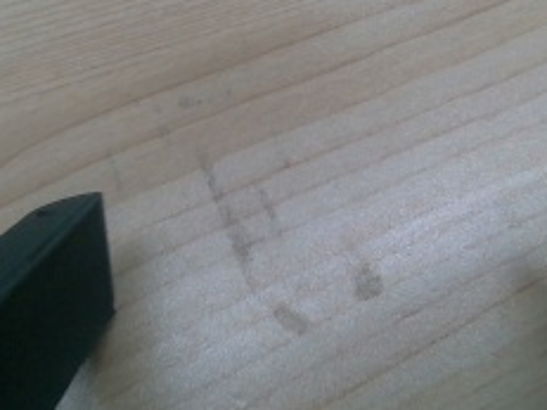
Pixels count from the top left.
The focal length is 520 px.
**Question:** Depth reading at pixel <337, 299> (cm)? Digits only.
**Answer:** 10.4

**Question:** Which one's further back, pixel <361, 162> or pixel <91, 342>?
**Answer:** pixel <361, 162>

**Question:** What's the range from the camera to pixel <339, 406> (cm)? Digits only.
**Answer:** 9.7

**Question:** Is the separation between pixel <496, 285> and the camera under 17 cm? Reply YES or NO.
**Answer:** YES

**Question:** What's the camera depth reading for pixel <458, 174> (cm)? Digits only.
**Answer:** 11.5

